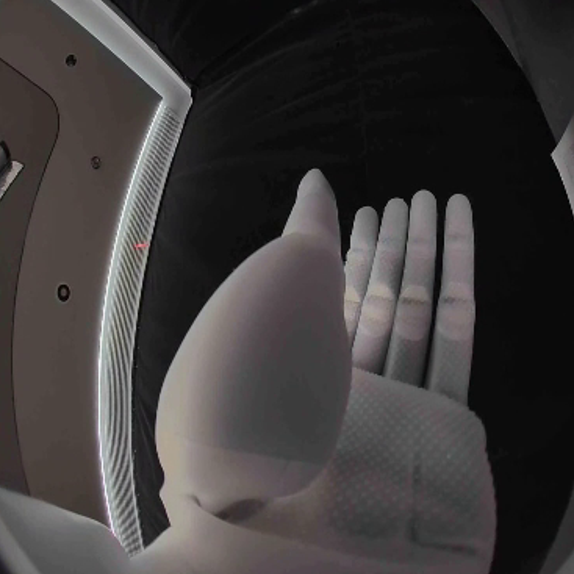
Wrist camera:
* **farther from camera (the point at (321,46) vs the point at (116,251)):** The point at (116,251)
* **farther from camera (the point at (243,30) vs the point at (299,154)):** The point at (243,30)
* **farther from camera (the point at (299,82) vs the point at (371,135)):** The point at (299,82)
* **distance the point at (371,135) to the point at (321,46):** 55.1cm
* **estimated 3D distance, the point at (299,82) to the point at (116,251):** 130.6cm
